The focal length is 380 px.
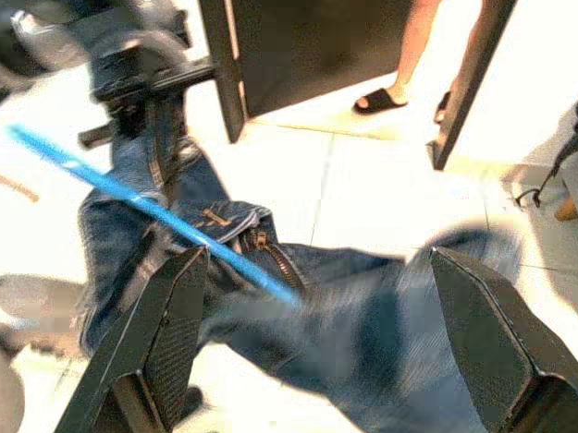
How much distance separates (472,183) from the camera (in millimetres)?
1097

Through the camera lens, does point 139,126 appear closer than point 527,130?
Yes

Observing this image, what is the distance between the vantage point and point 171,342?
0.259ft

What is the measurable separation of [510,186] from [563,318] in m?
0.374

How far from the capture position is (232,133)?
117.8cm

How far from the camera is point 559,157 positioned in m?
0.864

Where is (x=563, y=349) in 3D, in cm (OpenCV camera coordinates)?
(5.1, 2.5, 7.0)

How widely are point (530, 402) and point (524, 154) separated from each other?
1.155m

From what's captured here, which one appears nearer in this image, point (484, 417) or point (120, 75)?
point (484, 417)

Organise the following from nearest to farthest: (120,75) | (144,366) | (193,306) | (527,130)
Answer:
(144,366) → (193,306) → (120,75) → (527,130)

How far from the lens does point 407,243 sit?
3.320 feet

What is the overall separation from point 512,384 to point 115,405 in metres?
0.073

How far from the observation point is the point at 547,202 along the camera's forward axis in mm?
1003

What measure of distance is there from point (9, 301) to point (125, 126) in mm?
269

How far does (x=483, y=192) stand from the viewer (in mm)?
1082

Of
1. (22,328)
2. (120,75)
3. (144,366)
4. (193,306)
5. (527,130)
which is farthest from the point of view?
(527,130)

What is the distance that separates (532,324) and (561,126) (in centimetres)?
112.7

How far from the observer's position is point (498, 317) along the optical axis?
3.03 inches

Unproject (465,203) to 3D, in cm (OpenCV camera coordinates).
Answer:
(50.2, -3.7, 106.5)

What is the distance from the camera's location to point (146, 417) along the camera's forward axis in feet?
0.237

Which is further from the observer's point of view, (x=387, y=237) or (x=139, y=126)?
(x=387, y=237)

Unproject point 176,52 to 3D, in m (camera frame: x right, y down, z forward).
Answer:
(-0.065, -0.095, 0.215)

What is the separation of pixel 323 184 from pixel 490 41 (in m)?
0.547
